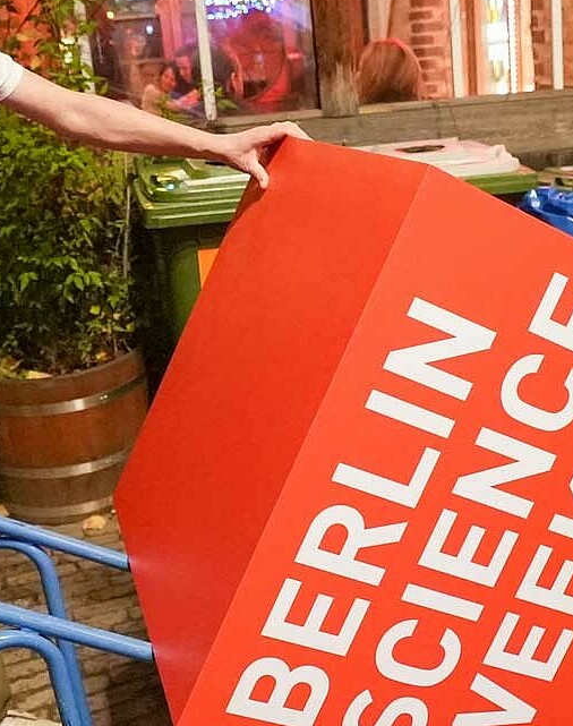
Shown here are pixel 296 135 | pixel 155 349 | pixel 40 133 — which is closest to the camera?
pixel 296 135

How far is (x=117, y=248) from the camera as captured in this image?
3.71m

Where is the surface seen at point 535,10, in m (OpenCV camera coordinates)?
(1.10, -1.56, 4.51)

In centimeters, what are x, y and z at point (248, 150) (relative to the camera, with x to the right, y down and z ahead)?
(-8, -43, 205)

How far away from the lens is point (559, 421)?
1726 mm

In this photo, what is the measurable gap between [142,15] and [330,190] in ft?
8.30

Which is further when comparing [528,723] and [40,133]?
[40,133]

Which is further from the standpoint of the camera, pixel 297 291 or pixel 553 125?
pixel 553 125

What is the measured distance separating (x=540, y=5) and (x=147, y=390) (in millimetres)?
2446

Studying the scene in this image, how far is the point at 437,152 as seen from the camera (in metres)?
3.69

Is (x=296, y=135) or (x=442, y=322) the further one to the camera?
(x=296, y=135)

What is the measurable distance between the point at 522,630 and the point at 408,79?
10.1 ft

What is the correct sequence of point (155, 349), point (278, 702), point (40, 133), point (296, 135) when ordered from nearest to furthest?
point (278, 702)
point (296, 135)
point (40, 133)
point (155, 349)

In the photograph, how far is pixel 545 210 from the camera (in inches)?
143

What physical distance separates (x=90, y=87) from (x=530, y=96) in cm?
198

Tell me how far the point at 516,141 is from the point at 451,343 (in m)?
3.11

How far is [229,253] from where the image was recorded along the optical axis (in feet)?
6.90

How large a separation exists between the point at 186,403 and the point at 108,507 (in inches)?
70.5

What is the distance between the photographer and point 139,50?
407 centimetres

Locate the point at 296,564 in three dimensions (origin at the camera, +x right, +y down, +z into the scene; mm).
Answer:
(15, 313, 1591)

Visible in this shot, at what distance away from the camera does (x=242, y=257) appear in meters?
2.03

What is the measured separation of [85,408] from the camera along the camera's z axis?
3.53 meters

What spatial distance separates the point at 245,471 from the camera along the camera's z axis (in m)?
1.73
